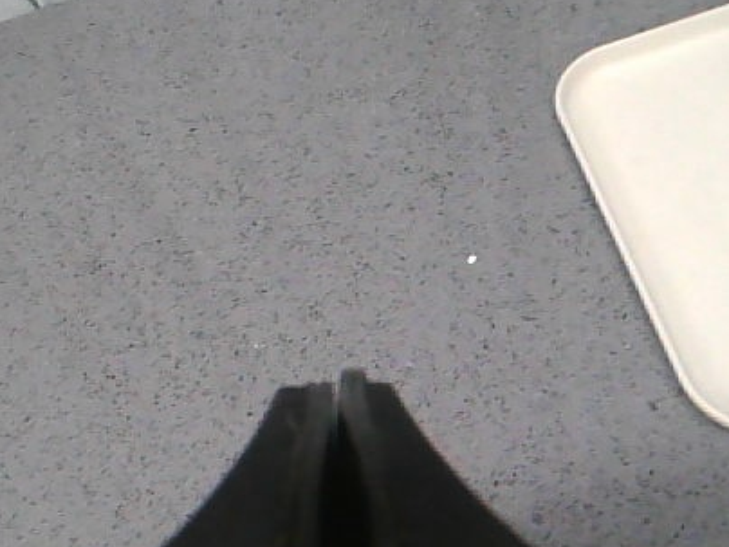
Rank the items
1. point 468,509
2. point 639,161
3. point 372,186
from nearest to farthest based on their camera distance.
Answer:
point 468,509 < point 639,161 < point 372,186

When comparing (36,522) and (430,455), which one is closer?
(430,455)

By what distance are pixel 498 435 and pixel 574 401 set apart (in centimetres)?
3.6

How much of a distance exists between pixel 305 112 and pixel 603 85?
0.548 ft

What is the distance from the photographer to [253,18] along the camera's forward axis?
56.5 centimetres

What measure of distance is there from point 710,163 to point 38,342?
35.7 centimetres

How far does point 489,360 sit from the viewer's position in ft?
1.351

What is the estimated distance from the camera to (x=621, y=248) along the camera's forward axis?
0.409m

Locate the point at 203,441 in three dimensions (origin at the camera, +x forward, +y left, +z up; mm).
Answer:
(424, 77, -80)

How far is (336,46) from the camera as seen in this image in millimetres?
536

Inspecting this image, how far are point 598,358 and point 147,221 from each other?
0.849 feet

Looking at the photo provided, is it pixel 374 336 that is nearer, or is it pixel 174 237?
pixel 374 336

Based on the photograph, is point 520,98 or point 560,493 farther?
point 520,98

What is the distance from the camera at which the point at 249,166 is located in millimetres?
504

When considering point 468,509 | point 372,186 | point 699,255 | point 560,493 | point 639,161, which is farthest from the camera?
point 372,186

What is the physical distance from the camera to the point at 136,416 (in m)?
0.440

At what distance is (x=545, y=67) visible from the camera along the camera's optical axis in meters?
0.490

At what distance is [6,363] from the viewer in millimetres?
474

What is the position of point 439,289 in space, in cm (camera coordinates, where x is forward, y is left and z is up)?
(43.6, -3.7, -0.8)

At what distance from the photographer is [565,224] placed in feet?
1.436

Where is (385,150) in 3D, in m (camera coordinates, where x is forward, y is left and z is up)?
(0.487, -0.011, 0.068)

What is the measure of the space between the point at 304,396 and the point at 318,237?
355 millimetres

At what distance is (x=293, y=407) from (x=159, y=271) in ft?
1.258
